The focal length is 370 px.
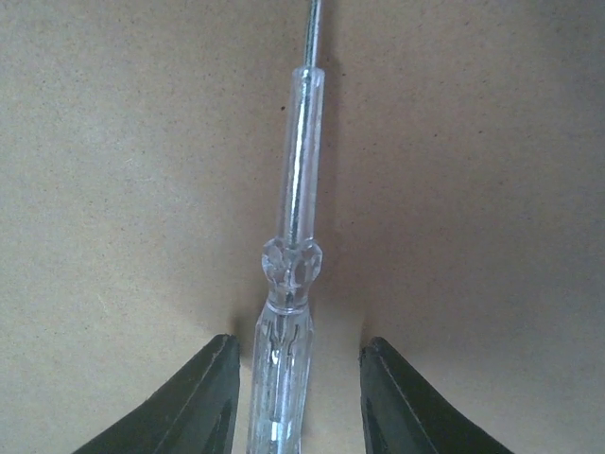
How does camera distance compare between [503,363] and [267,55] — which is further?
[503,363]

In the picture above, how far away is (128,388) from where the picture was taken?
10.8cm

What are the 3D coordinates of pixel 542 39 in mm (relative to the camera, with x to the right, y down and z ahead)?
(47, -36, 71)

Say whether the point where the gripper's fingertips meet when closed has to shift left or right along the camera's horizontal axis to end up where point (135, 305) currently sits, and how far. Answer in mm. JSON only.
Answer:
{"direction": "left", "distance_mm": 44}

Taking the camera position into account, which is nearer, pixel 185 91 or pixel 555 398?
pixel 185 91

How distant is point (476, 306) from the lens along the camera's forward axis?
0.092 meters

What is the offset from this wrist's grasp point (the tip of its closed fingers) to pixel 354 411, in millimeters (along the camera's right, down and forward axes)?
(15, 20, 11)

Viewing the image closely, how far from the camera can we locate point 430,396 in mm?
62

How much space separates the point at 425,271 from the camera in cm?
9.0

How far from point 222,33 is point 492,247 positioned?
0.076 meters

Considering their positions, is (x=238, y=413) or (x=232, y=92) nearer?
(x=232, y=92)

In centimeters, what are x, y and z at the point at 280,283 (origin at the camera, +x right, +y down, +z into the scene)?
(-0.4, 1.3, 8.5)

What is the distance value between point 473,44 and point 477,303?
59 millimetres

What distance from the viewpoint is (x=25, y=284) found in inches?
3.87

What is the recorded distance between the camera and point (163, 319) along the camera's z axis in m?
0.099

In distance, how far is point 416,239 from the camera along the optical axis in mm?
87

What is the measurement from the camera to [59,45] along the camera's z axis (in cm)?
7.8

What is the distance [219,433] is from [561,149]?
95 mm

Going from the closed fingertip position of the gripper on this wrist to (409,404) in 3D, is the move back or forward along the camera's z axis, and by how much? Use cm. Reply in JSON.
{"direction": "back", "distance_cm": 3.5}

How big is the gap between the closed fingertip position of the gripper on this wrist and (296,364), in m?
0.004

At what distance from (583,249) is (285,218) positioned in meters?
0.069

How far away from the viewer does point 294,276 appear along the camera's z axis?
0.084 metres

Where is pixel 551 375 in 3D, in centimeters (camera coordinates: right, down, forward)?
(6.7, 4.0, 9.8)

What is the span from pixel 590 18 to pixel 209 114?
0.076 metres

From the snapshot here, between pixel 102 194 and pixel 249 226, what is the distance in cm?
3.6
